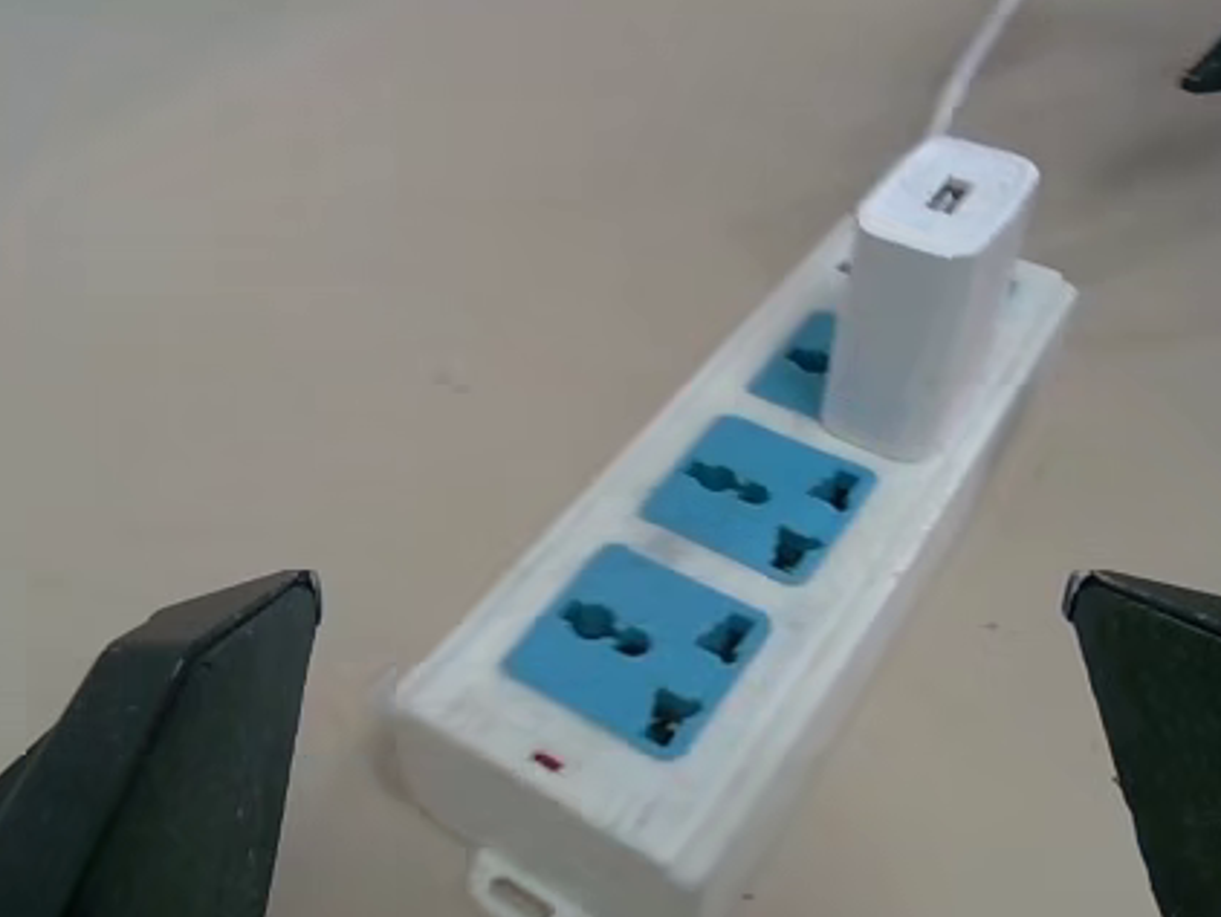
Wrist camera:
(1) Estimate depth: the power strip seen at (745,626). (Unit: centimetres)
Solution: Its depth is about 19.0 centimetres.
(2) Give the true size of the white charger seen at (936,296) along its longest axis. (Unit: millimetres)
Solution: Roughly 57 millimetres at its longest.
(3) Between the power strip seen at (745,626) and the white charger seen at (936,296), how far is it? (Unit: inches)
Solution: ~2.5 inches
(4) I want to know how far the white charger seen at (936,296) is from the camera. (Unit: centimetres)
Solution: It's 18.9 centimetres away.
